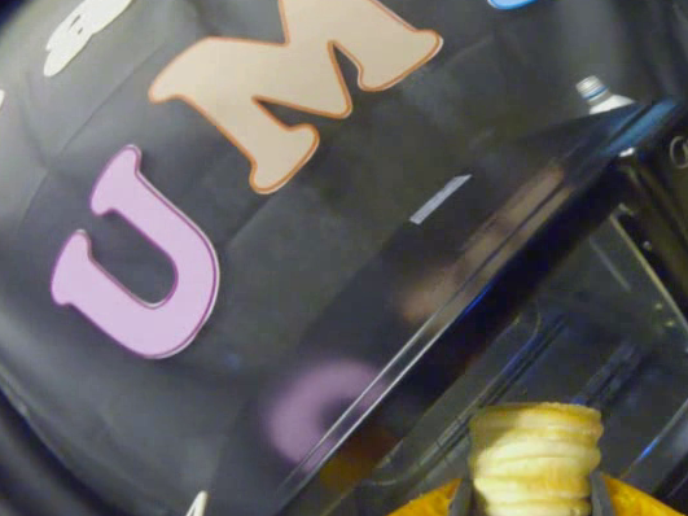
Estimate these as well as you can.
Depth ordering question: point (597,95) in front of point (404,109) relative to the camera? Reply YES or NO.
YES
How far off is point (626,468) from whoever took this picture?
roughly 15.9 centimetres
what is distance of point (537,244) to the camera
roughly 10.5 centimetres
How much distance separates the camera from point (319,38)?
roughly 55.9 centimetres
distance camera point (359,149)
roughly 59.4 centimetres
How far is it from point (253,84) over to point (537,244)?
roughly 57.9 centimetres
